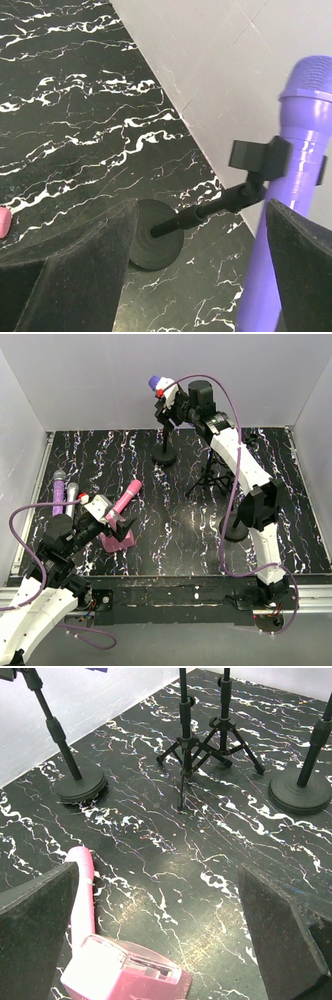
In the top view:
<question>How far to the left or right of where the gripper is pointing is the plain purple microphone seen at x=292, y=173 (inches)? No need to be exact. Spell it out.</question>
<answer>three inches right</answer>
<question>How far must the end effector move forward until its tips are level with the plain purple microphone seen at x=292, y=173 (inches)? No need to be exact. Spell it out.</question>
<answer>two inches</answer>
